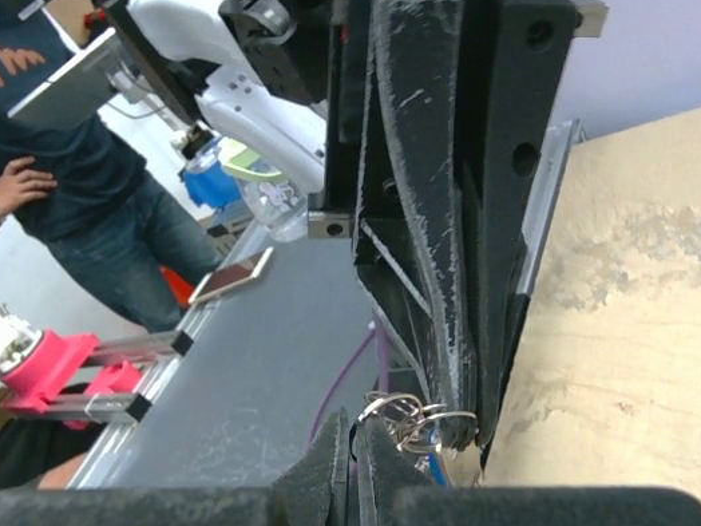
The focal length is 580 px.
farther from camera: the surface at <80, 395> than the surface at <464, 177>?
Options: Yes | No
Yes

The surface at <125, 212> — depth?
Options: 59.7 inches | 108.7 inches
59.7 inches

the depth at the surface at <551, 391>?
Options: 9.8 inches | 16.7 inches
16.7 inches

Is it the surface at <294, 238> or the surface at <254, 111> that's closer to the camera?
Options: the surface at <254, 111> | the surface at <294, 238>
the surface at <254, 111>

In this picture, how far from the camera is the surface at <509, 256>?
Options: 6.4 inches | 10.6 inches
6.4 inches

